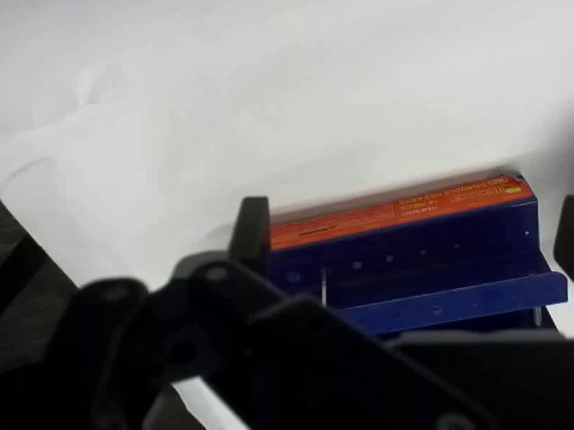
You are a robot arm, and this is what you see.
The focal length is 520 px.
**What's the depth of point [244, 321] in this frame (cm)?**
9.6

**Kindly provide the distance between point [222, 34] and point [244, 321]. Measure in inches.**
9.0

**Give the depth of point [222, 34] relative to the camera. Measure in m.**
0.288

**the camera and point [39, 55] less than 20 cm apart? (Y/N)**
N.

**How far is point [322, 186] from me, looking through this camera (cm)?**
32.8

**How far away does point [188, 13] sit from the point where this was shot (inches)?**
11.2

